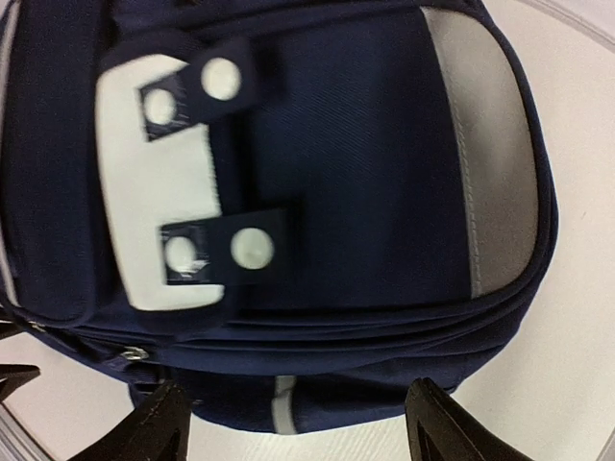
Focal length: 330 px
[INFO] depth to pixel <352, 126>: 11.6 centimetres.
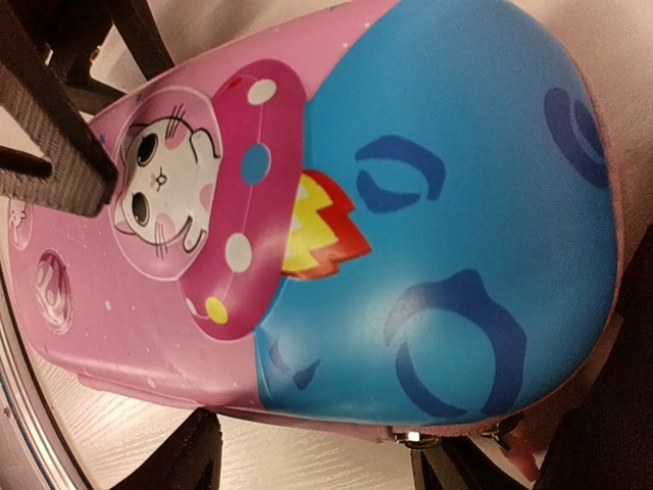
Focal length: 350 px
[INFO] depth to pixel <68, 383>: 17.5 centimetres.
